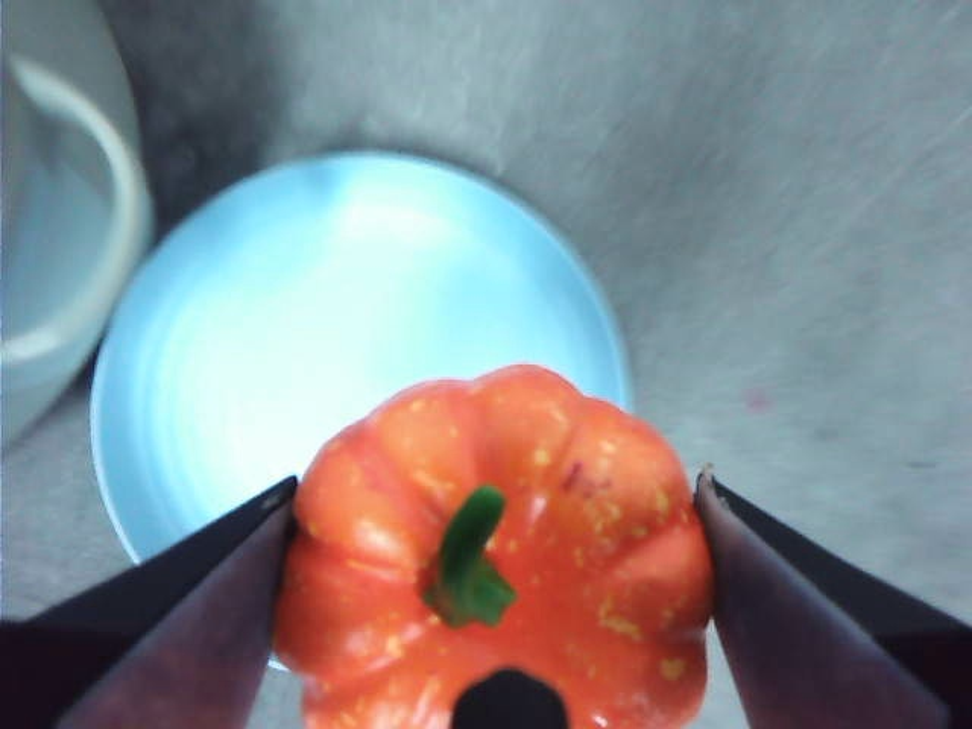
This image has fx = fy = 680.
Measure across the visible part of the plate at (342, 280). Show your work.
Physical size ≈ 18.7 cm
Opposite edges: (91, 400), (568, 251)
Size in pixels = √((568 - 91)² + (400 - 251)²) = 500 px
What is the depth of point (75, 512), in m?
0.271
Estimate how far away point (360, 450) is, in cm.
11.2
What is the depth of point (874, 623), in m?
0.082
